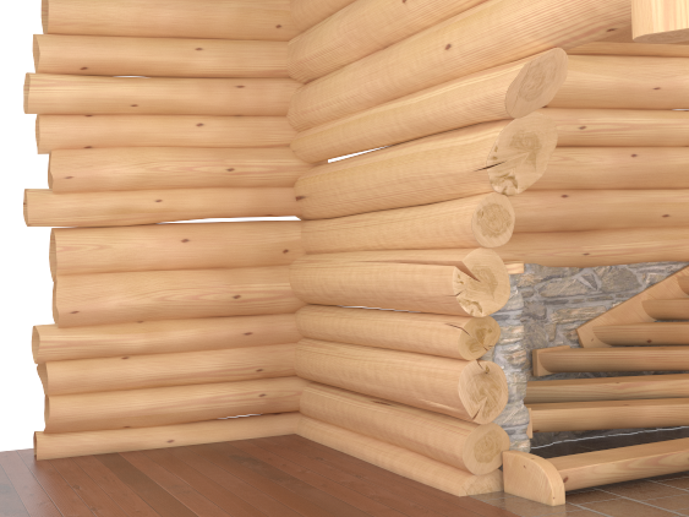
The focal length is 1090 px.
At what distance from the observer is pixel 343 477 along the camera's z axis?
7.98m

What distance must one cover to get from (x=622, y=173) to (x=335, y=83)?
8.22ft

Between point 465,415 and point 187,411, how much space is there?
324 cm

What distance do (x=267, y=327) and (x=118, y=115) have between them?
233 cm

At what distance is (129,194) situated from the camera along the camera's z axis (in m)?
9.47

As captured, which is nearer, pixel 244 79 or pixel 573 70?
pixel 573 70

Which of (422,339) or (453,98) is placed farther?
(422,339)

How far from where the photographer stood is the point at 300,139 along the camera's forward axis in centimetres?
985

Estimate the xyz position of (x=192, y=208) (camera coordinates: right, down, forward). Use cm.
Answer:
(-137, -45, 970)

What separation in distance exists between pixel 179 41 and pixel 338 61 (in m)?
1.54

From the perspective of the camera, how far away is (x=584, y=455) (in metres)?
7.44

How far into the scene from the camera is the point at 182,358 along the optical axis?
9.64m

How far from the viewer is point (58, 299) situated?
9151mm

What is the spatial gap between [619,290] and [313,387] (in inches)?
111

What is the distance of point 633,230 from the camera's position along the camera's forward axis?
9.30 m

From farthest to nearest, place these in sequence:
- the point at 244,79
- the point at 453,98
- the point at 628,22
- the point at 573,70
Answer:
the point at 244,79, the point at 573,70, the point at 453,98, the point at 628,22

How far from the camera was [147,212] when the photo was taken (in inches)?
375

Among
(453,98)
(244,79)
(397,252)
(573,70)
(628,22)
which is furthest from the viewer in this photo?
(244,79)

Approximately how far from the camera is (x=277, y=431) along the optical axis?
994 cm

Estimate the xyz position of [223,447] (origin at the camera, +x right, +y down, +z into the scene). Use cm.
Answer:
(-105, 164, 940)

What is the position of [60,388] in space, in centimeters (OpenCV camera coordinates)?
(-243, 112, 921)

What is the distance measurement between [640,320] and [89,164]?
16.0 feet

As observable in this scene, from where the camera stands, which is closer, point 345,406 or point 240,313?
point 345,406
